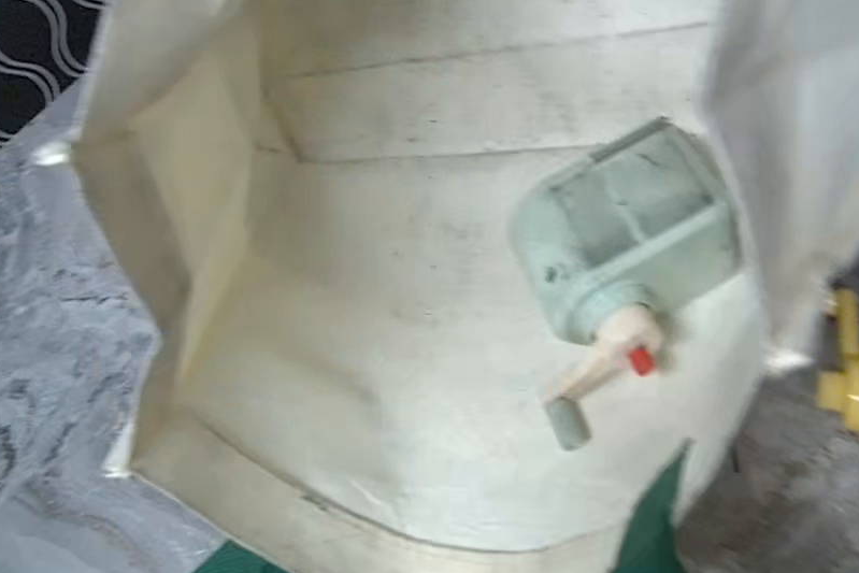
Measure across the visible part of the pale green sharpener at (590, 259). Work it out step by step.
Actual span ≈ 7.6 cm
Opposite edges: (522, 200), (658, 319)
Apparent span = sqrt((658 - 522)^2 + (319 - 200)^2) = 181 px
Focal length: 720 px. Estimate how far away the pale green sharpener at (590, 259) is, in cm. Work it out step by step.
Depth = focal length * actual span / apparent span = 720 * 7.6 / 181 = 30.2 cm
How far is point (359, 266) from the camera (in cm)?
38.0
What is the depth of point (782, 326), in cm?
17.1
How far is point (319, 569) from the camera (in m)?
0.271
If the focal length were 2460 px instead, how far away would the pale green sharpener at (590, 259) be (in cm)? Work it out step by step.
Depth = focal length * actual span / apparent span = 2460 * 7.6 / 181 = 103.3 cm
